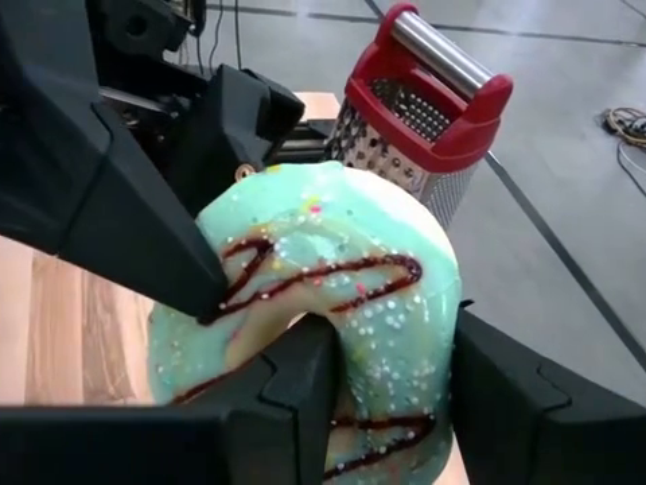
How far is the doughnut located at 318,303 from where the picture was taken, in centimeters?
8.9 cm
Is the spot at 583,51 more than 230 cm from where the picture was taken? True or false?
true
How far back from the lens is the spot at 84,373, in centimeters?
41.4 cm
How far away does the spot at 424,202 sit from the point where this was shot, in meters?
0.336 m
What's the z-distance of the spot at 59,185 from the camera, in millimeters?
101 mm
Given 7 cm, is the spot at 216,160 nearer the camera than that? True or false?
false
